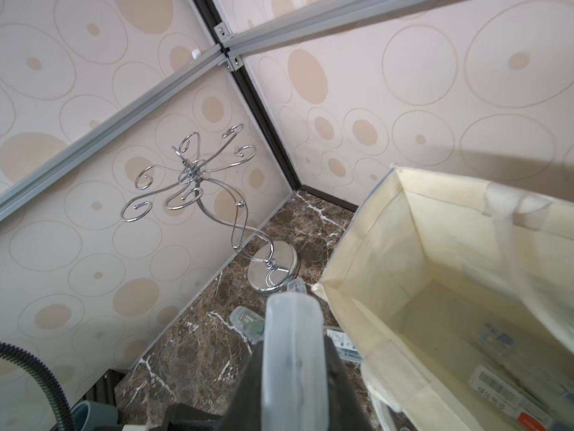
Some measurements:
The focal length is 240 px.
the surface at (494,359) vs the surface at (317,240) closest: surface at (494,359)
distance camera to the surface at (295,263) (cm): 59.2
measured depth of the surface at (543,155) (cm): 29.1
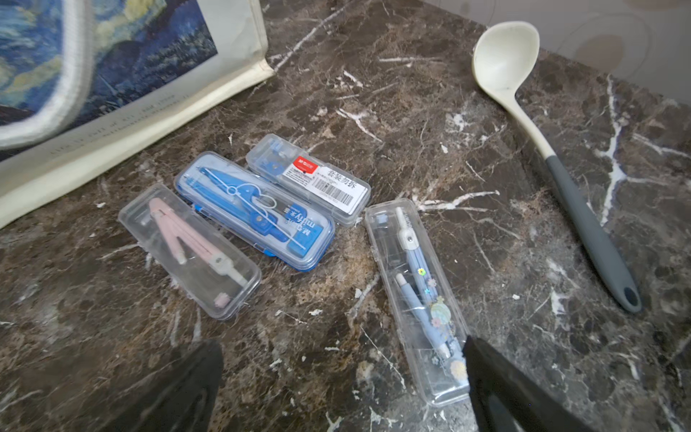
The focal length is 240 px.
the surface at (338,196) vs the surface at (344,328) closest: surface at (344,328)
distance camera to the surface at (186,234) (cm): 20.7
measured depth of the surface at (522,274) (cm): 19.8
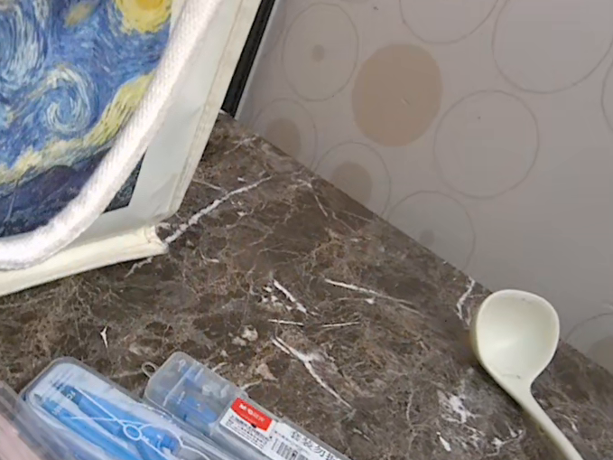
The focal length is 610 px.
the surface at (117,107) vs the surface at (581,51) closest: surface at (117,107)
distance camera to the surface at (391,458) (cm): 39.0
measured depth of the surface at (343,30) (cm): 78.0
